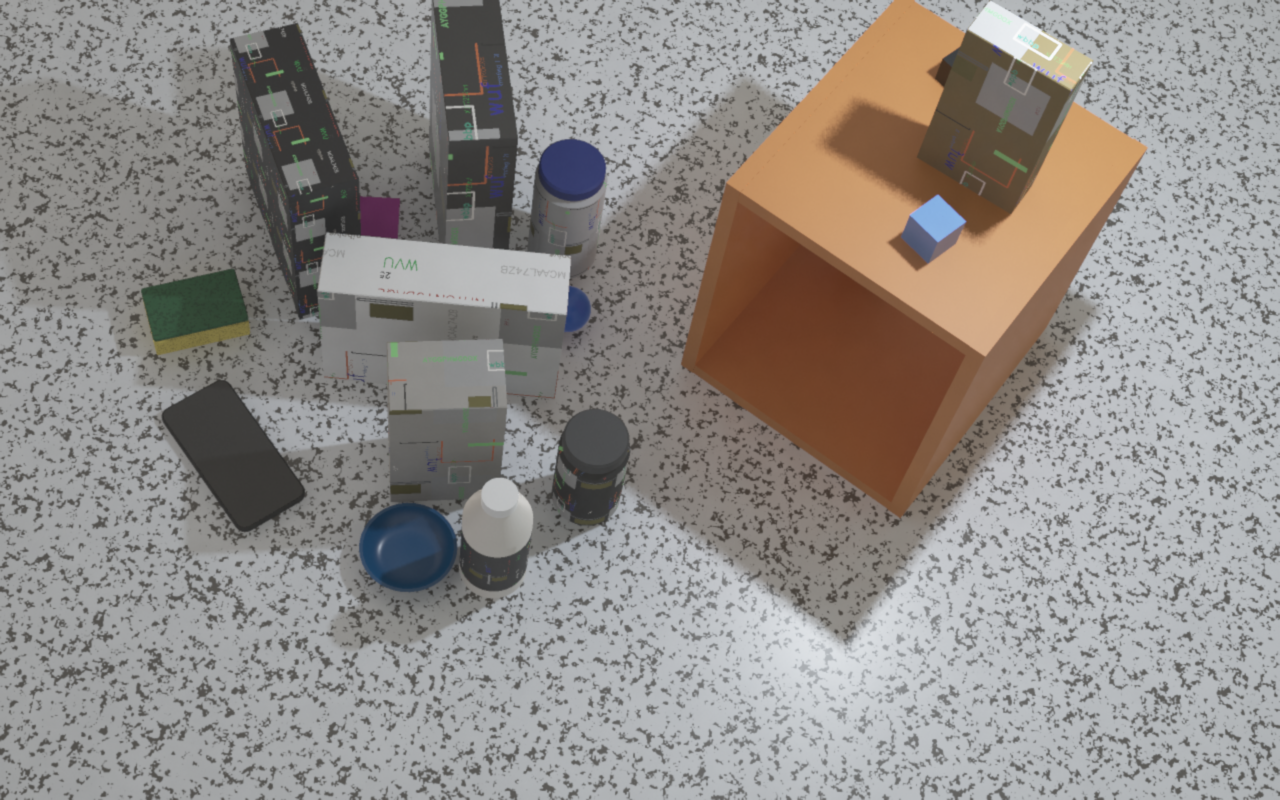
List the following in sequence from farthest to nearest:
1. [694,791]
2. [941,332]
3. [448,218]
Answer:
[448,218], [694,791], [941,332]

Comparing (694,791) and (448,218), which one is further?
(448,218)

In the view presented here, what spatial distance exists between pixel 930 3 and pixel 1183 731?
0.815 metres

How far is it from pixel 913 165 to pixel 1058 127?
0.132 m

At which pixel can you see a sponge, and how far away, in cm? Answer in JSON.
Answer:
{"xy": [195, 311], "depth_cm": 175.5}

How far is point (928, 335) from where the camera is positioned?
6.056 ft

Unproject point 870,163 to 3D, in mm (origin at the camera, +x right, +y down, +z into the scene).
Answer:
(188, -192, 1585)

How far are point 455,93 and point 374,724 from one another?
1.756 ft

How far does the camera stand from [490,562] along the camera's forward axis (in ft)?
5.314

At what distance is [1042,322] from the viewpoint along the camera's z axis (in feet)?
5.897

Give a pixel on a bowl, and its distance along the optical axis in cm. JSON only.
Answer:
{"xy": [408, 547], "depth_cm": 169.6}

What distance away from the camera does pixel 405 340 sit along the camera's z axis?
170.4cm

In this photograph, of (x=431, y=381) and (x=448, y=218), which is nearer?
(x=431, y=381)

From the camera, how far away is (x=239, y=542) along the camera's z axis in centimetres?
168.6

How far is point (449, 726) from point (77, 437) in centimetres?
42.3

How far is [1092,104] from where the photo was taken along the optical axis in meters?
2.019

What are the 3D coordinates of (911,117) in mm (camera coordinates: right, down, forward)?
(225, -234, 1612)

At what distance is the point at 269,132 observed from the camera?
1651mm

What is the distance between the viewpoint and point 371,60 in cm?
194.8
